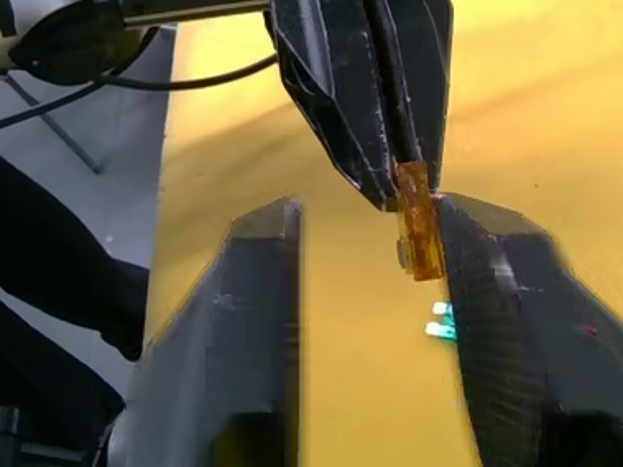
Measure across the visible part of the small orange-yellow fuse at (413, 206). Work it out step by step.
Real span ≈ 2.0 cm
Endpoints: (408, 162), (424, 280)
Apparent span = √((424 − 408)² + (280 − 162)²) = 119 px
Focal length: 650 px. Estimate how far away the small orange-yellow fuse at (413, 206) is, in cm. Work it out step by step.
Depth = focal length × real span ÷ apparent span = 650 × 2.0 ÷ 119 = 10.9 cm
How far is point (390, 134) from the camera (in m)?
0.118
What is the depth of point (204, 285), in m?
0.072
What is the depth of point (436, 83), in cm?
11.8
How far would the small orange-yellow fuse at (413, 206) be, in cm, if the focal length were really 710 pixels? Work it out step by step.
Depth = focal length × real span ÷ apparent span = 710 × 2.0 ÷ 119 = 11.9 cm
